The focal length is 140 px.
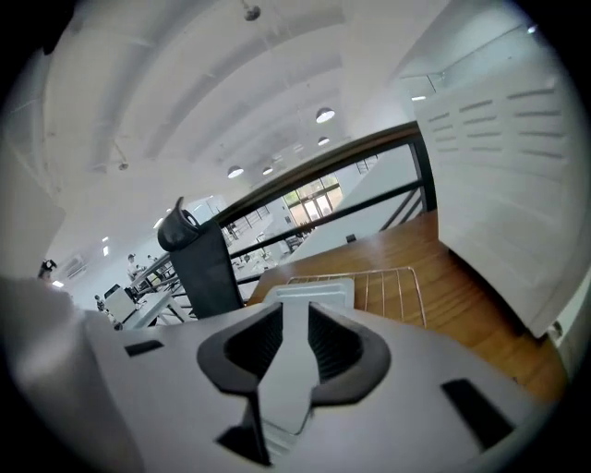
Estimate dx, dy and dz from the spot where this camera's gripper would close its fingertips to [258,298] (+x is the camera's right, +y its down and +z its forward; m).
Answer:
(-0.106, 0.146, 0.286)

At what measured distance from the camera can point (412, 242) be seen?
10.83 inches

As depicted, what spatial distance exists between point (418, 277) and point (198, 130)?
457.8cm

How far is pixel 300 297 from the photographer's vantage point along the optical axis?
1.044 ft

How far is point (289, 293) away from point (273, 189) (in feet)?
1.21

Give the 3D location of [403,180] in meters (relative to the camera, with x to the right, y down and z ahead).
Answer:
(1.534, -0.753, 1.620)

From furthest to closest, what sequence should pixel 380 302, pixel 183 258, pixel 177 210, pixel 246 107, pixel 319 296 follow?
pixel 246 107
pixel 183 258
pixel 177 210
pixel 319 296
pixel 380 302

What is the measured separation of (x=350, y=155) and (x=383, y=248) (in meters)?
0.32

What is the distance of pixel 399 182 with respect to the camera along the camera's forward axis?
164.3 cm

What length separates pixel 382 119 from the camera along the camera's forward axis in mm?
2650

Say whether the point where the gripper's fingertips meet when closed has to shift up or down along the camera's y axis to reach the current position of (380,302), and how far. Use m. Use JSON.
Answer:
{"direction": "down", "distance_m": 0.067}

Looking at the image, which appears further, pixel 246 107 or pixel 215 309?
pixel 246 107

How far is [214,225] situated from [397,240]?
0.55 meters

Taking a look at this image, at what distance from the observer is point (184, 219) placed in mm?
414

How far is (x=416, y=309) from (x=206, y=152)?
5.29 m

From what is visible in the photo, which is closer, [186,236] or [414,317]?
[414,317]

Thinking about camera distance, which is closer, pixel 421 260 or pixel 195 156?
pixel 421 260

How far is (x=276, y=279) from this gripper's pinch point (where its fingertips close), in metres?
0.35

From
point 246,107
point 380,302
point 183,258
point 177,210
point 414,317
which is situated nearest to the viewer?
point 414,317

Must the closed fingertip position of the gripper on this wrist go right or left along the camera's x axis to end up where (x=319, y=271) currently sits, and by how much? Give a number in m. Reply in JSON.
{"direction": "right", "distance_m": 0.075}

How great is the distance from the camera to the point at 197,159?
3.61 metres

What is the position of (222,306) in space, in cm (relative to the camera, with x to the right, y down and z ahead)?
(-29.8, 29.7, 49.2)

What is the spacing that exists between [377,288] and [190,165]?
17.445 ft

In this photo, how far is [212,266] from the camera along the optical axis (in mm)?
466

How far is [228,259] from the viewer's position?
436mm

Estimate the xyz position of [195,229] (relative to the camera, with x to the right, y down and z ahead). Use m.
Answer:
(-0.361, -0.014, 0.440)

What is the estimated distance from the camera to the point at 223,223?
61.6 centimetres
